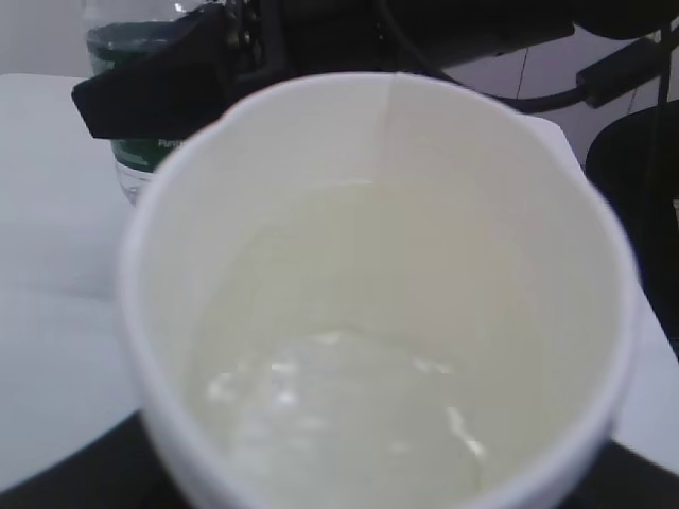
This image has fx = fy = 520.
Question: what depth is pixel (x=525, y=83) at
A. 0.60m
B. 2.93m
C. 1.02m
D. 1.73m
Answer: D

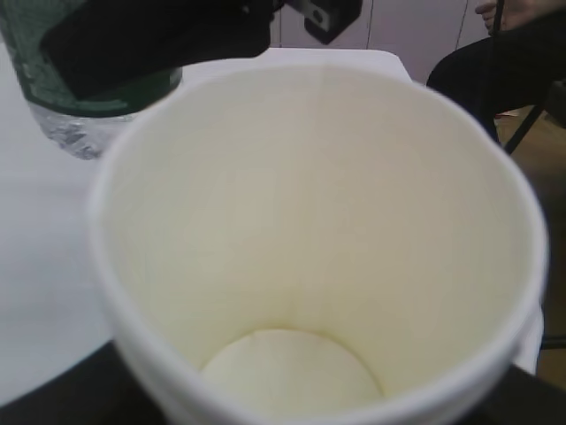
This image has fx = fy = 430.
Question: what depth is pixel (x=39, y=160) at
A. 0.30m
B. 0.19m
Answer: A

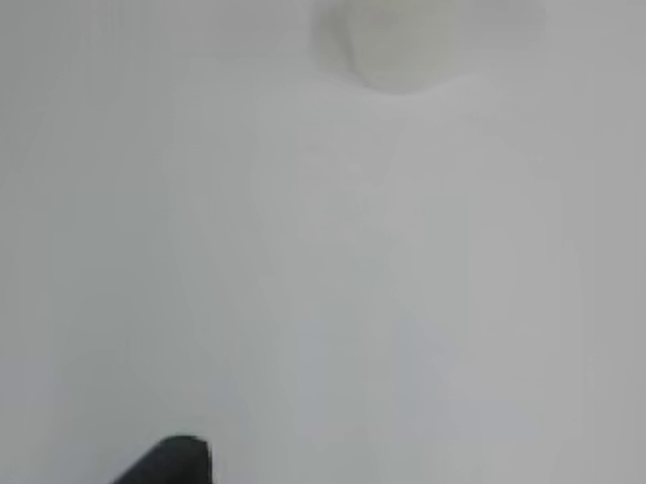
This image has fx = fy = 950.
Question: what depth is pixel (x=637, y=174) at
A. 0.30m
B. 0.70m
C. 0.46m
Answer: C

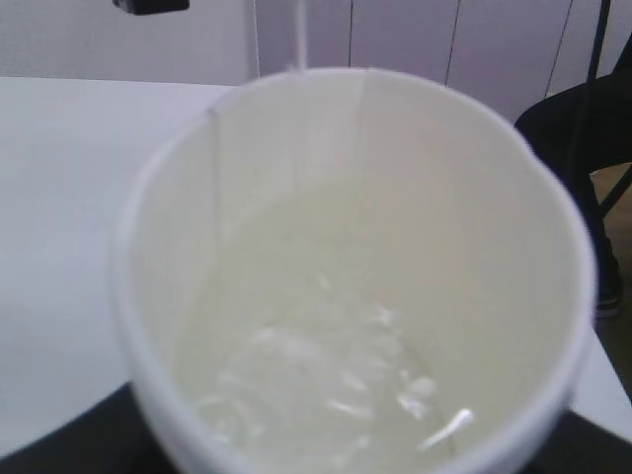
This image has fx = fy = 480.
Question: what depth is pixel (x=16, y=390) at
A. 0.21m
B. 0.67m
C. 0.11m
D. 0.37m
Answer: A

